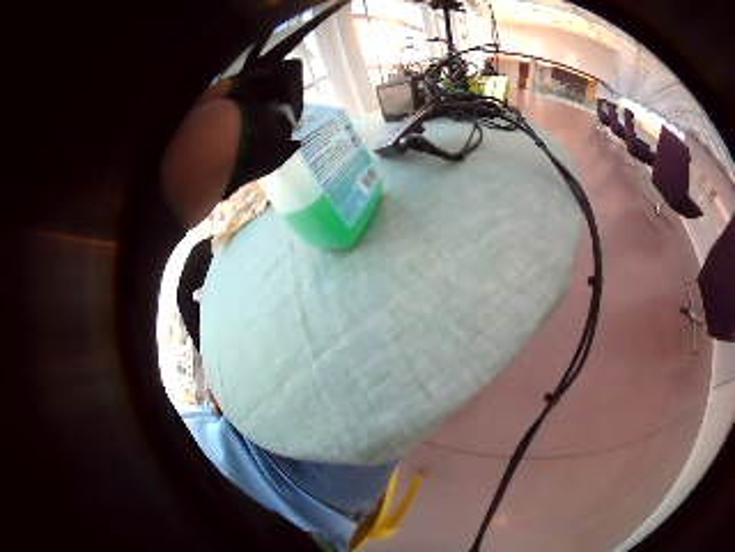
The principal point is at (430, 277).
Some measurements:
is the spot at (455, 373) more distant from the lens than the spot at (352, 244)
No
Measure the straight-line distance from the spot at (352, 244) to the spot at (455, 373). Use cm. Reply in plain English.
Between the spot at (352, 244) and the spot at (455, 373), the distance is 12.0 cm.
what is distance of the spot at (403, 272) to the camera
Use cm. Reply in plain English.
The camera's distance to the spot at (403, 272) comes out to 12.9 cm.
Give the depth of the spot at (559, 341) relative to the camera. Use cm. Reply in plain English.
The distance from the camera to the spot at (559, 341) is 10.1 cm.
